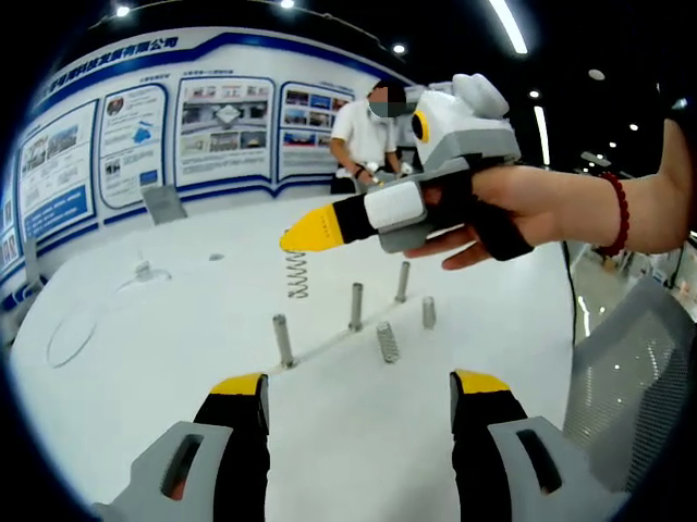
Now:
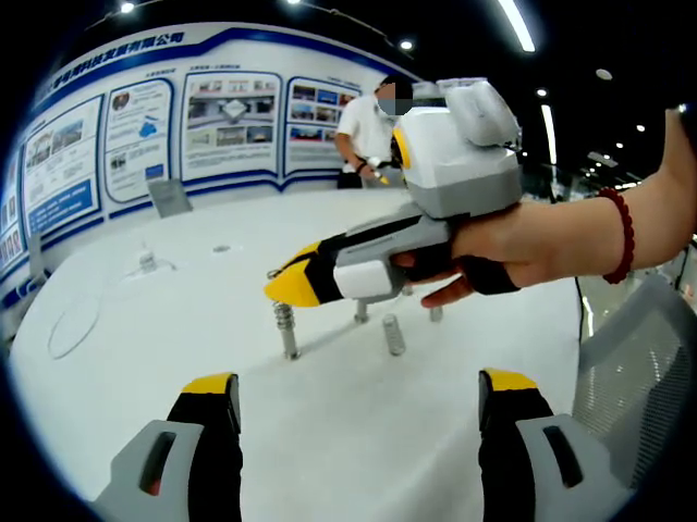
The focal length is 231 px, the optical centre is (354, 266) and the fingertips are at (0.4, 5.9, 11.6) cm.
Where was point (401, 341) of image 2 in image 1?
[395, 349]
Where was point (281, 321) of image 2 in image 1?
[277, 329]
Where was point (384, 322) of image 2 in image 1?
[378, 330]
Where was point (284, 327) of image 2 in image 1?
[280, 336]
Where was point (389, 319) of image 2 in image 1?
[383, 326]
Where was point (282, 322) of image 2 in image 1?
[278, 330]
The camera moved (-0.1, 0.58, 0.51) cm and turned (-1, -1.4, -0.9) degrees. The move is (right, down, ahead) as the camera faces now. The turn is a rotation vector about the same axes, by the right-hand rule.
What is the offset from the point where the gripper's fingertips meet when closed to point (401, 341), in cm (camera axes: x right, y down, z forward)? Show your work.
Same point in image 1: (395, 349)
Lens distortion: small
Without the rotation = (395, 349) rotated by (1, 1.4, 0.9) degrees = (399, 346)
Parallax in y = 346 − 341 = 5 px, too small to triangulate
Depth ≈ 22.3 cm
Right of the camera ≈ 4.7 cm
Down from the camera ≈ 7.6 cm
From the fingertips = (right, down, depth) − fingertips = (4.7, 7.6, 22.3) − (0.4, 5.9, 11.6) = (4.3, 1.7, 10.7) cm
Between the fingers? no
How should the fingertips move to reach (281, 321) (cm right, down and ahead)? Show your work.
Same point in image 1: (277, 329)
Lens distortion: small
Without the rotation = (277, 329) rotated by (1, 1.4, 0.9) degrees = (283, 323)
Parallax in x = 283 − 281 = 2 px, too small to triangulate
Depth ≈ 18.0 cm
Right of the camera ≈ -6.1 cm
Down from the camera ≈ 4.5 cm
From the fingertips = (right, down, depth) − fingertips = (-6.1, 4.5, 18.0) − (0.4, 5.9, 11.6) = (-6.5, -1.4, 6.4) cm
Between the fingers? no
